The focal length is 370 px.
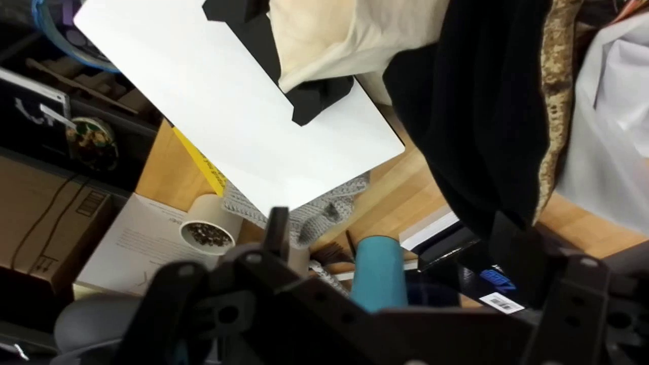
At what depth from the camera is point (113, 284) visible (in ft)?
1.523

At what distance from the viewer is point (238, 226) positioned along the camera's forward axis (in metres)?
0.525

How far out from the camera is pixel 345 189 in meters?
0.427

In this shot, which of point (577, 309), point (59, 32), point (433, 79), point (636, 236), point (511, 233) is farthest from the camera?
point (59, 32)

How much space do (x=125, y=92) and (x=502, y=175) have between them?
4.676 ft

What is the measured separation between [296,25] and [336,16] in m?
0.048

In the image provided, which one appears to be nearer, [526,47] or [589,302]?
[589,302]

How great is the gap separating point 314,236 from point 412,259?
0.512ft

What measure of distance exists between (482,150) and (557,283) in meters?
0.108

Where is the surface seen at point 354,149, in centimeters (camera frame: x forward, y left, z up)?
(38.2, -3.0, 3.4)

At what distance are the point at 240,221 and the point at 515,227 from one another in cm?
43.5

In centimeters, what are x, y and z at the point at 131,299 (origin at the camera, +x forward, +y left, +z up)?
(45.1, 23.5, -14.2)

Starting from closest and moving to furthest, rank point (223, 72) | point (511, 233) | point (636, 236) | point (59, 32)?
point (511, 233) < point (223, 72) < point (636, 236) < point (59, 32)

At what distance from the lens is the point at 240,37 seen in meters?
0.332

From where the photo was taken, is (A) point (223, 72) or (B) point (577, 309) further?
(A) point (223, 72)

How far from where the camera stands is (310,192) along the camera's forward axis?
0.424 metres

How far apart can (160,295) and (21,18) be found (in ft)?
5.962

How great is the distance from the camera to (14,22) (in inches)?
55.70

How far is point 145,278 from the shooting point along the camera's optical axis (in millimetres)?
484

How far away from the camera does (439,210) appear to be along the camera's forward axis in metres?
0.482

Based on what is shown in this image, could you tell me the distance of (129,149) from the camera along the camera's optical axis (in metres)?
1.248

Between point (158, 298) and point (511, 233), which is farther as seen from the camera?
point (511, 233)

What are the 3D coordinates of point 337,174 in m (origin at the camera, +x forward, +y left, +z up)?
(0.403, -0.013, 0.008)
